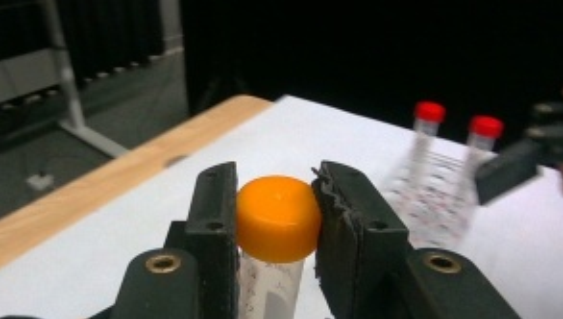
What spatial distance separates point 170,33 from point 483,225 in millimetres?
2626

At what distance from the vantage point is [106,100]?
214.3cm

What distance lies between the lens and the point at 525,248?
0.43 m

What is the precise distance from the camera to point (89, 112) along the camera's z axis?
79.39 inches

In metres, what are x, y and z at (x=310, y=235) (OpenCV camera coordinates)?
(0.006, 0.016, 0.087)

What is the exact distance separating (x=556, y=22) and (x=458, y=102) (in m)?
0.23

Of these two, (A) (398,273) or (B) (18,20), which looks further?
(B) (18,20)

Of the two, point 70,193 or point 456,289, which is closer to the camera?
point 456,289

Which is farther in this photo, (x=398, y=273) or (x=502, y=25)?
(x=502, y=25)

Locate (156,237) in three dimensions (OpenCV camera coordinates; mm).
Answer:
(-127, 79, 410)

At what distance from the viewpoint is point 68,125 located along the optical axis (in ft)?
5.97

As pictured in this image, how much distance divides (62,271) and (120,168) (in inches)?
8.22

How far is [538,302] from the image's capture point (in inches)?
14.72

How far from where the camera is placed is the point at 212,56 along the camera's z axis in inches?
61.95

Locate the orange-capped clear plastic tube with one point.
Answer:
(273, 271)

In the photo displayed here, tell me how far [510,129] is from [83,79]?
2.08 metres

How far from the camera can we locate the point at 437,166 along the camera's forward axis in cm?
42.5

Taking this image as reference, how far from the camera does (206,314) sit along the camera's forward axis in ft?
0.25
